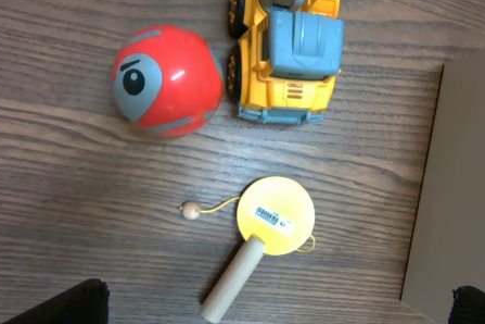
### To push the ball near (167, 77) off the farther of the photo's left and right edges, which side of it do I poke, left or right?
Left.

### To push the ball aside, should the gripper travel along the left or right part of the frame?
Left.

